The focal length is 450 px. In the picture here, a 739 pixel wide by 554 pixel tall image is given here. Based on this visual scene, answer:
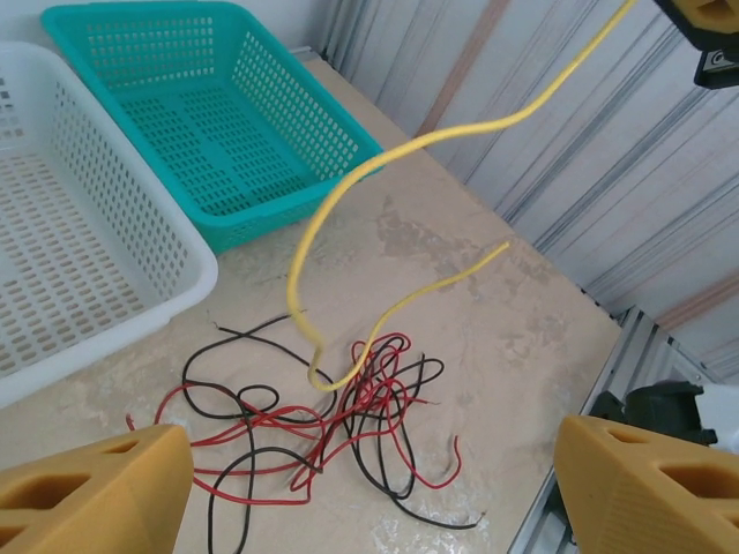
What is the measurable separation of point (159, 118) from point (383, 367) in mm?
443

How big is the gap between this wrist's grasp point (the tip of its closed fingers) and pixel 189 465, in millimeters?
39

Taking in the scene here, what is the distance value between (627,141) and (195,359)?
2.106ft

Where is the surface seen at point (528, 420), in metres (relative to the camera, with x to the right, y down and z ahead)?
(0.197, 0.177, 0.539)

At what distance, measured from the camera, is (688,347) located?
0.72 metres

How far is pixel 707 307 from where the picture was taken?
0.68 meters

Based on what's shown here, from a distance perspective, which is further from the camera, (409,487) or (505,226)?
(505,226)

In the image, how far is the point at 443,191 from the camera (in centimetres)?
73.8

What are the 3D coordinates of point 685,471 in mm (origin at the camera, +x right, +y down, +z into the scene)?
(51, 31, 71)

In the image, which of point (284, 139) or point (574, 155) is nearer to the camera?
point (284, 139)

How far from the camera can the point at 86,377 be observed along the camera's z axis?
0.40 metres

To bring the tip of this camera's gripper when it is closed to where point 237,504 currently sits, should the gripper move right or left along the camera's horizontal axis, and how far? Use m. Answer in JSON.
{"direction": "left", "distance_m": 0.110}

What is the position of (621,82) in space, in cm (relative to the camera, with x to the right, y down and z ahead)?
(35.4, -26.4, 61.4)

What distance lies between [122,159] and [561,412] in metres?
0.57

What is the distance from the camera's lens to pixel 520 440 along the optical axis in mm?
520

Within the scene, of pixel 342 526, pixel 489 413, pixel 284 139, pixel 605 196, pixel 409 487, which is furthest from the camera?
pixel 605 196

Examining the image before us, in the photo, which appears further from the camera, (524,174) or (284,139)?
(524,174)

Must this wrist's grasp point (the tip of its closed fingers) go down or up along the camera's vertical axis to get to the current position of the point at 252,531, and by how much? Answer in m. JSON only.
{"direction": "down", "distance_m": 0.183}

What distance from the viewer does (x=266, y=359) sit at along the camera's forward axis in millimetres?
467

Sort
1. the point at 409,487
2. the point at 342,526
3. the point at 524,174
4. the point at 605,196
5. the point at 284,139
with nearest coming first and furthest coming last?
the point at 342,526
the point at 409,487
the point at 284,139
the point at 605,196
the point at 524,174

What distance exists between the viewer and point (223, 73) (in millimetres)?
680

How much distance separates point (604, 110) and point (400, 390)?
1.633 ft

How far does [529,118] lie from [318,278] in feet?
1.45

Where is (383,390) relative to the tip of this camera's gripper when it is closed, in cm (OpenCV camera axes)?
(2.0, 9.4, 40.0)

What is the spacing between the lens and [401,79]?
0.83 meters

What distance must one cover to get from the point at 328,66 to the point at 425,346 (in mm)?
576

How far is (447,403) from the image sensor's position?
1.688 ft
